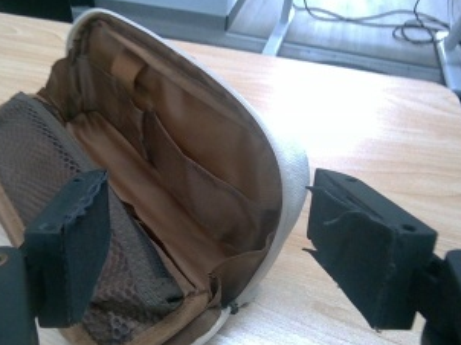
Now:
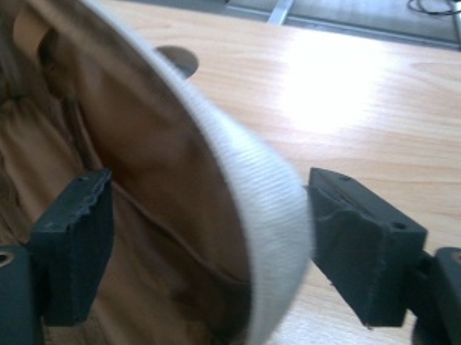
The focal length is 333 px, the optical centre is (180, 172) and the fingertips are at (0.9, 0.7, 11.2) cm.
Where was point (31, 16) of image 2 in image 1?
[129, 56]
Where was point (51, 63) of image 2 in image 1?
[138, 86]
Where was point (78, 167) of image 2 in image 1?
[141, 160]
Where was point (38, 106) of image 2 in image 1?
[105, 117]
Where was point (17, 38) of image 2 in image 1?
[116, 70]
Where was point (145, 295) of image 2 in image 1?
[197, 243]
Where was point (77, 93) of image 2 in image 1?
[155, 106]
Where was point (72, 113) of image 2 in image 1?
[148, 120]
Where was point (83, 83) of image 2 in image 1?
[164, 99]
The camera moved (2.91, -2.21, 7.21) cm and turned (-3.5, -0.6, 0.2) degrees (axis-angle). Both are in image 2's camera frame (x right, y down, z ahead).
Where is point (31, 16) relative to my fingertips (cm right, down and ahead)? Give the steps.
Match in image 1: (129, 56)
Lens distortion: small
With the camera's turn undone = (129, 56) rotated by (3.5, 0.6, -0.2) degrees = (131, 33)
Parallax in x = 131 - 31 = 100 px
Pixels from centre = 131 - 180 = -49 px
Depth = (focal length × move right - pixels from centre × move ahead) / parallax = (333 × 2.91 - (-49) × 7.21) / 100 = (969.03 - (-353.29)) / 100 = 1322.32 / 100 = 13.2 cm
Right of the camera = (x - centre x) × depth / focal length = (31 - 180) × 13.2 / 333 = -5.9 cm
Down from the camera = (y - centre y) × depth / focal length = (16 - 172) × 13.2 / 333 = -6.2 cm
Offset = (right, down, depth) - fingertips = (-5.9, -6.2, 13.2) - (0.9, 0.7, 11.2) = (-6.8, -6.9, 2.0) cm
Is that point where the fingertips would close? no
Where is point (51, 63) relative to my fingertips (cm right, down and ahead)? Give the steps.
Match in image 1: (138, 86)
Lens distortion: small
With the camera's turn undone = (138, 86) rotated by (3.5, 0.6, -0.2) degrees = (140, 64)
Parallax in x = 140 - 51 = 89 px
Pixels from centre = 140 - 180 = -40 px
Depth = (focal length × move right - pixels from centre × move ahead) / parallax = (333 × 2.91 - (-40) × 7.21) / 89 = (969.03 - (-288.4)) / 89 = 1257.43 / 89 = 14.1 cm
Right of the camera = (x - centre x) × depth / focal length = (51 - 180) × 14.1 / 333 = -5.5 cm
Down from the camera = (y - centre y) × depth / focal length = (63 - 172) × 14.1 / 333 = -4.6 cm
Offset = (right, down, depth) - fingertips = (-5.5, -4.6, 14.1) - (0.9, 0.7, 11.2) = (-6.4, -5.3, 2.9) cm
Is that point where the fingertips would close? no
